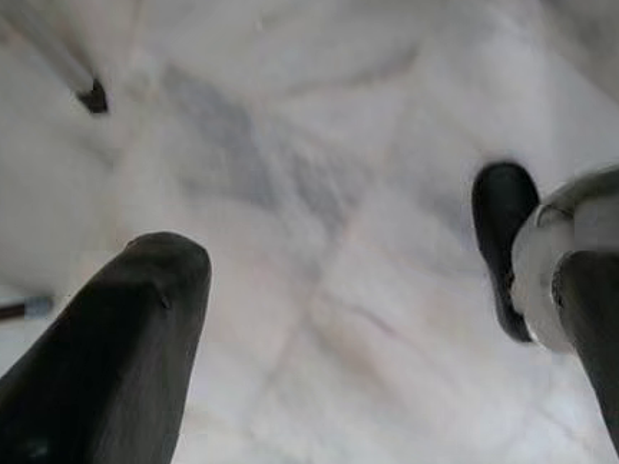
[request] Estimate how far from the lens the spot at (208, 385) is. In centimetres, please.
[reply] The distance from the camera to the spot at (208, 385) is 66.6 centimetres.
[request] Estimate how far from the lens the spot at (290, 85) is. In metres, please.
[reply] The camera is separated from the spot at (290, 85) by 0.606 metres.
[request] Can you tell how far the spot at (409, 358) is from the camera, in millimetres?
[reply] From where the picture was taken, the spot at (409, 358) is about 615 millimetres away.
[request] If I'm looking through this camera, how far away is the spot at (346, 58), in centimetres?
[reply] The spot at (346, 58) sits 59.0 centimetres from the camera.
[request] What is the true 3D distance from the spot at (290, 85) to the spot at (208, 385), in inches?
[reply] The actual distance between the spot at (290, 85) and the spot at (208, 385) is close to 13.7 inches.
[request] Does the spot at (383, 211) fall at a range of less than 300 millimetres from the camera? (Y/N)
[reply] N
